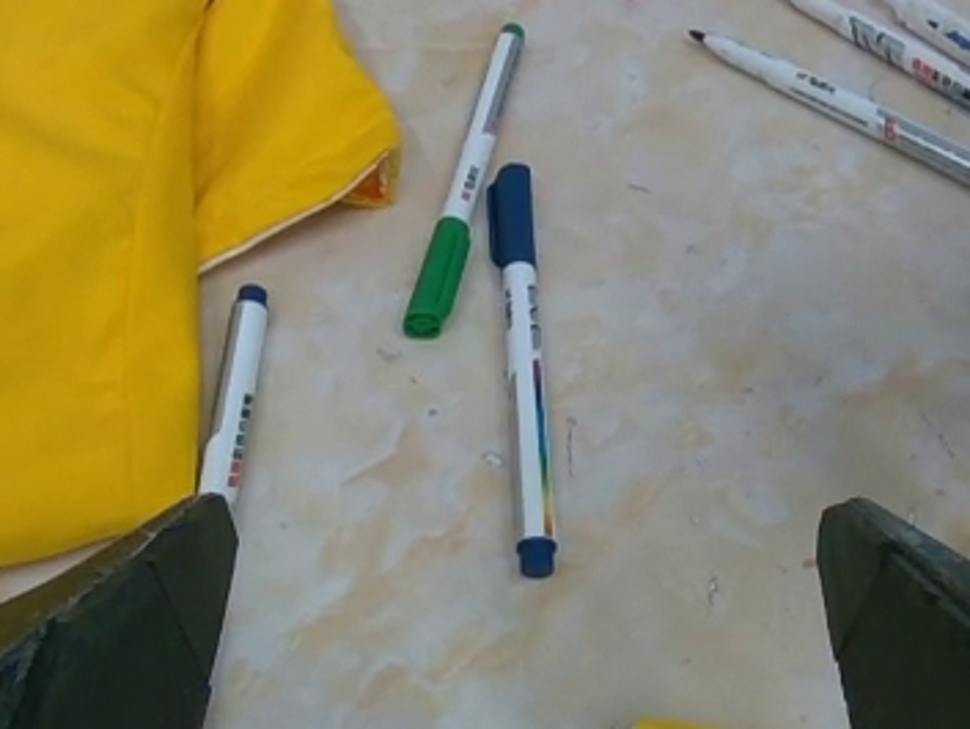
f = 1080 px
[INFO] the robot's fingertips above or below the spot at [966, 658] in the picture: above
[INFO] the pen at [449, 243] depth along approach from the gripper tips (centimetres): 16.4
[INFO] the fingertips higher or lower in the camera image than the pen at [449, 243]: lower
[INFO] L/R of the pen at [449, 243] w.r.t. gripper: left
